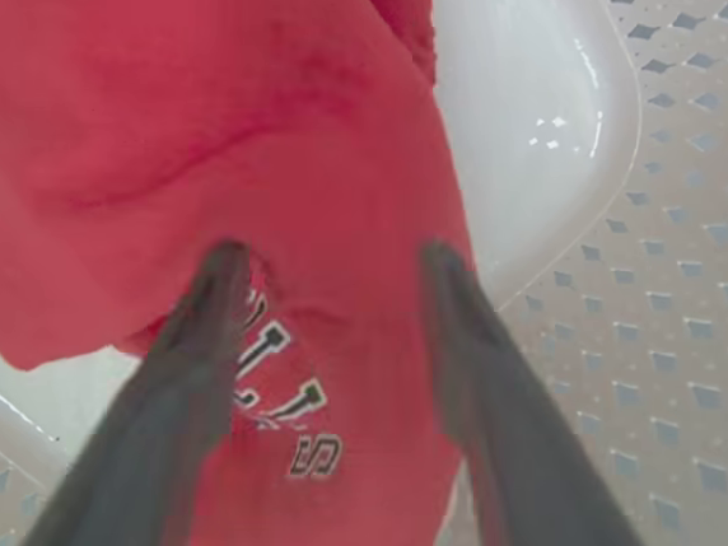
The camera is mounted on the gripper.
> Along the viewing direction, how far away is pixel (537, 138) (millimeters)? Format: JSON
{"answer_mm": 218}
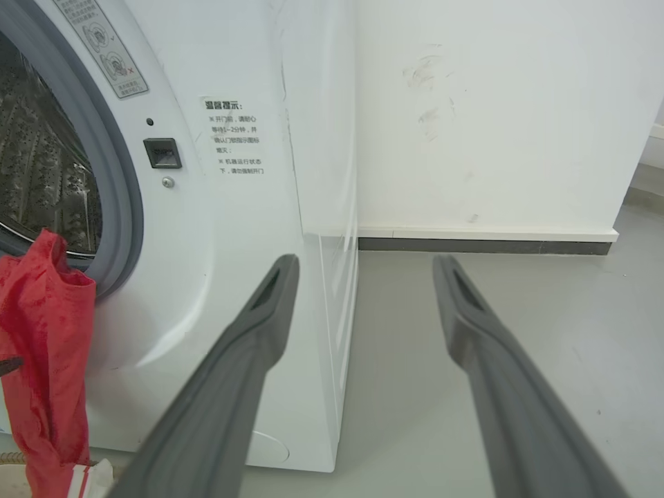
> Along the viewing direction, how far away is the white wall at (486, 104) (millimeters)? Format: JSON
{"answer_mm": 725}
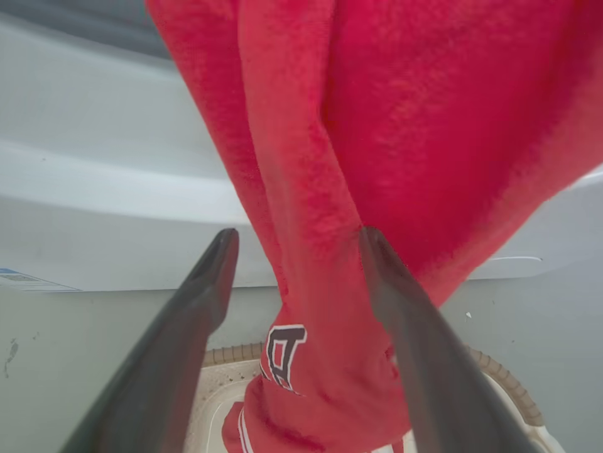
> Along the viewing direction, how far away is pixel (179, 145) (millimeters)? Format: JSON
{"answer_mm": 148}
